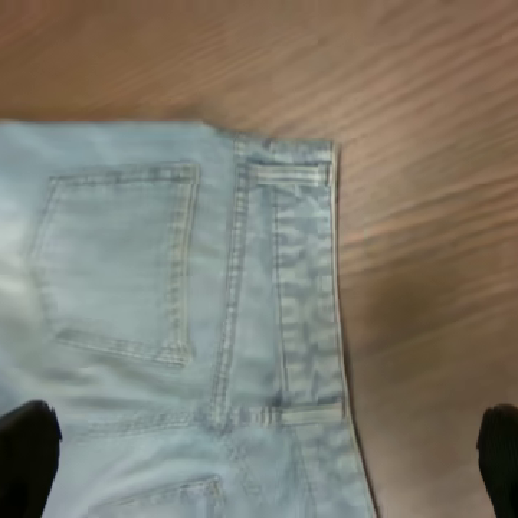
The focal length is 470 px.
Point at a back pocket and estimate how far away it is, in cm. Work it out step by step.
Location: (110, 245)
Edges: (108, 353), (116, 169)
Span in pixels = √((116 - 108)² + (353 - 169)²) = 184 px
Real span ≈ 13.2 cm
Depth = focal length × real span / span in pixels = 470 × 13.2 / 184 = 33.7 cm
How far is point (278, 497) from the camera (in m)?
0.315
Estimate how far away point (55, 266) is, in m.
0.343
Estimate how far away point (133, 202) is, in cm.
32.9
